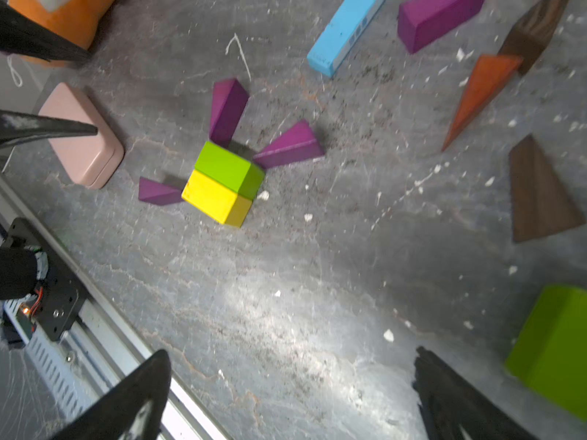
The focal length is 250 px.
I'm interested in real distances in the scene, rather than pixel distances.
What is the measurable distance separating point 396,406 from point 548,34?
0.262m

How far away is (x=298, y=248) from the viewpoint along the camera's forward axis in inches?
8.98

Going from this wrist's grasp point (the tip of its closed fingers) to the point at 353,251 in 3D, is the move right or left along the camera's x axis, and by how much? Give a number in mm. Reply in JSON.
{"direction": "right", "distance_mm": 49}

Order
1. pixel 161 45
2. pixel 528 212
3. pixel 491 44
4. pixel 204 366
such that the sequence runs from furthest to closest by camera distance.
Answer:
1. pixel 161 45
2. pixel 204 366
3. pixel 491 44
4. pixel 528 212

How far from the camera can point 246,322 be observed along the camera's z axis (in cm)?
23.4

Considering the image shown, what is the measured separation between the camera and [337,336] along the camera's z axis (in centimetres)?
20.5

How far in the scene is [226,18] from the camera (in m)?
0.304

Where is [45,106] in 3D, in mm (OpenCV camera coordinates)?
(-353, -151, 358)

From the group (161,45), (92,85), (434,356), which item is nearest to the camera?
(434,356)

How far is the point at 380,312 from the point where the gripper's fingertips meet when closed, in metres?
0.123

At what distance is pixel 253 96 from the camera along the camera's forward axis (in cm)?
27.3

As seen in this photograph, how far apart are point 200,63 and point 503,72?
30.8 cm

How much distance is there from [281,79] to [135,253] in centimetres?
25.1

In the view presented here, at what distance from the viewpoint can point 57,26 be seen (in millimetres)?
337

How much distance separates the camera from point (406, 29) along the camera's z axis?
20.7 cm

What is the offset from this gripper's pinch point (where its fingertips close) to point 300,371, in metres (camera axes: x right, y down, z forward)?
(0.004, 0.070, 0.116)

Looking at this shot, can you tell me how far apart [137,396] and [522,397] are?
0.223 metres

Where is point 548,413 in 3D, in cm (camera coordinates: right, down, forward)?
(16.2, 11.5, 15.4)

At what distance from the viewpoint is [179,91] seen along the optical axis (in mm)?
313

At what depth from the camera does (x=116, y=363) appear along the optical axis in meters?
0.280

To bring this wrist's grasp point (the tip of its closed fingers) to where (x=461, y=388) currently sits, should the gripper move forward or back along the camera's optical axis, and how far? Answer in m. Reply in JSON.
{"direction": "back", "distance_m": 0.025}

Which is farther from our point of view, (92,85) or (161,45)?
(92,85)

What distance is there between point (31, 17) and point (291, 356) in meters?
0.498

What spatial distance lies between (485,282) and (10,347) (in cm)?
55.6

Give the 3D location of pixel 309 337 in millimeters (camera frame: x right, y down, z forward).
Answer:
(14, 95, 212)

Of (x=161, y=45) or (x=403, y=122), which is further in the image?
(x=161, y=45)

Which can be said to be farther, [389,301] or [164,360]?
[389,301]
